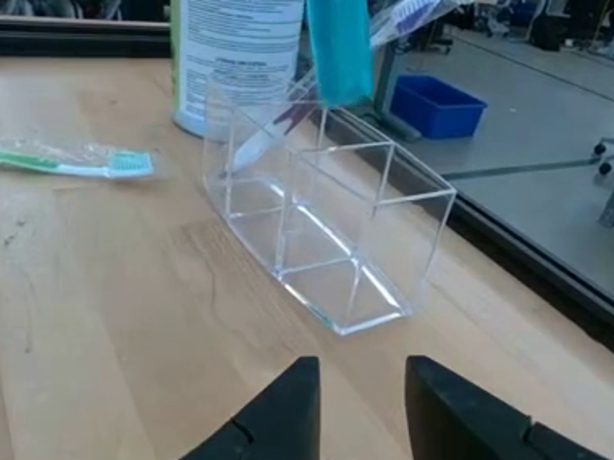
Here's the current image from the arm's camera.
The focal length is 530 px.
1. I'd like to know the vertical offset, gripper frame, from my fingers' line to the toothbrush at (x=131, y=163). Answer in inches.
Offset is 0.3 inches up.
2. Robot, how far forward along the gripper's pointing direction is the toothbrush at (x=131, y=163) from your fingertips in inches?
Roughly 11.1 inches.
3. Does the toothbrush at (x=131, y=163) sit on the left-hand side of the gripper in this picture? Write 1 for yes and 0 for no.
1
